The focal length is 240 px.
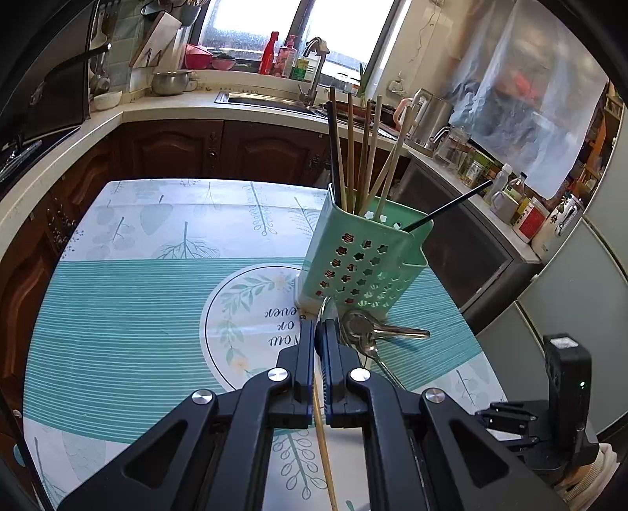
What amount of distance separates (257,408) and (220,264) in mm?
292

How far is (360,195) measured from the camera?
0.25 meters

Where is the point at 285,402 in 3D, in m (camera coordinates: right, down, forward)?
(-0.009, 0.046, 0.072)

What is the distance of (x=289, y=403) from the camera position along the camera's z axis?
72 mm

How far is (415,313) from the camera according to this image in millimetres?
372

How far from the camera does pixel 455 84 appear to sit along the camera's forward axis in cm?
93.0

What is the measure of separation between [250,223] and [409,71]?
156.4 cm

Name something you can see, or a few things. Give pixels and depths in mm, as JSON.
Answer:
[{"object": "green caddy", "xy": [364, 254], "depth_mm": 247}, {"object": "bench", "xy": [117, 295], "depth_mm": 234}]

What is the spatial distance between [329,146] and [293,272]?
676 millimetres

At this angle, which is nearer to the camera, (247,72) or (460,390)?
(460,390)

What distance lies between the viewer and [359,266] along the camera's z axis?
0.26 m

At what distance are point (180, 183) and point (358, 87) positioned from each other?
4.737ft

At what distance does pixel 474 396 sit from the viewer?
10.80 inches

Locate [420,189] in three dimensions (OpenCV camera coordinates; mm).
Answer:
(459, -328, 915)

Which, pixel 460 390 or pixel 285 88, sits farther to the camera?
pixel 285 88

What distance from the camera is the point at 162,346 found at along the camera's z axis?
0.717 feet

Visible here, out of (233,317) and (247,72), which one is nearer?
(233,317)

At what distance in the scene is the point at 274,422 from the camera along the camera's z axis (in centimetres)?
6.7
